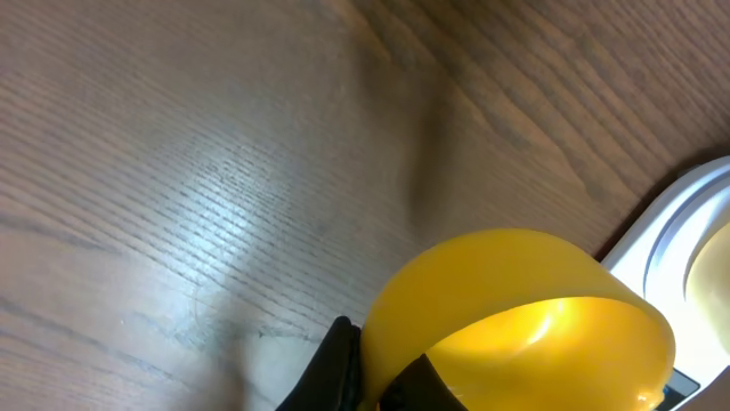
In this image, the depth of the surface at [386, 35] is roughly 21 cm.
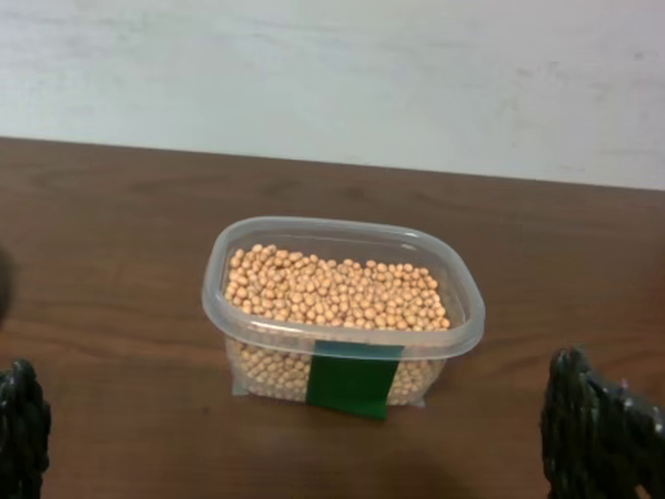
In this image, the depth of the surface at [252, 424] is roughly 29 cm.
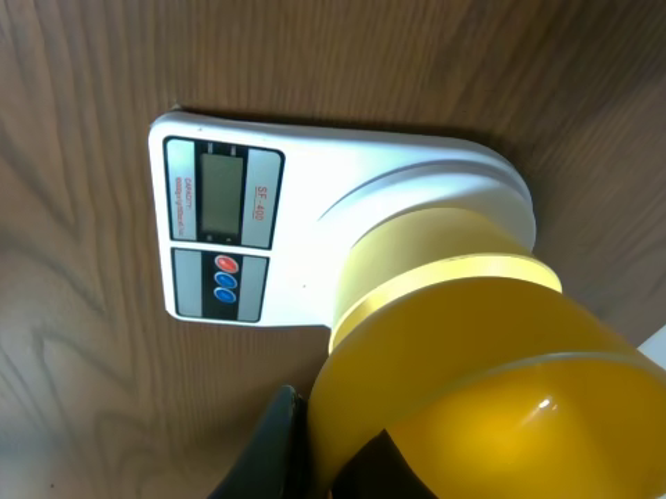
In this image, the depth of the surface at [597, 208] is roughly 31 cm.
